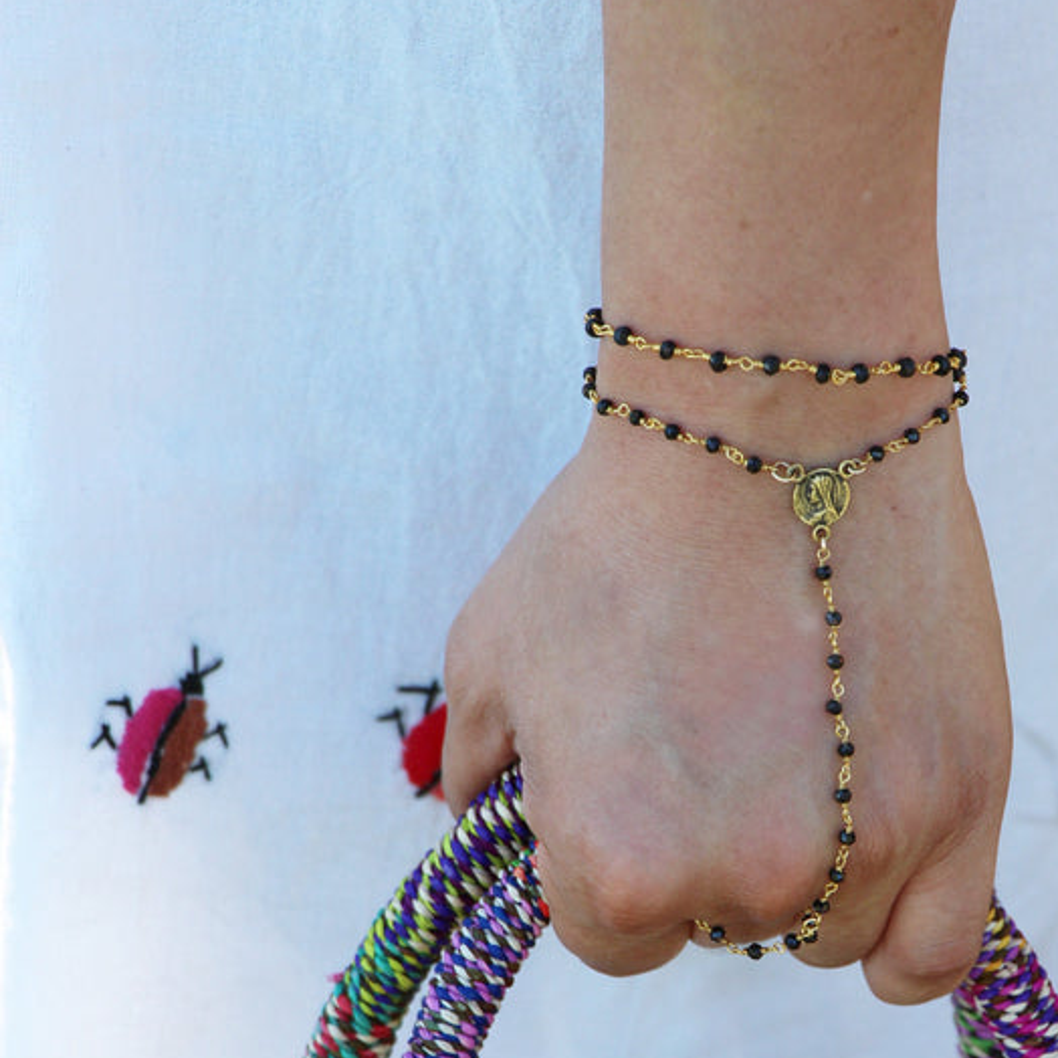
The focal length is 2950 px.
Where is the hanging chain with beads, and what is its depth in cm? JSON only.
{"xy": [820, 521], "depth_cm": 45.8}
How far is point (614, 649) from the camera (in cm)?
45.6
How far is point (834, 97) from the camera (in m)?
0.444
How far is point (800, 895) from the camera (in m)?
0.455
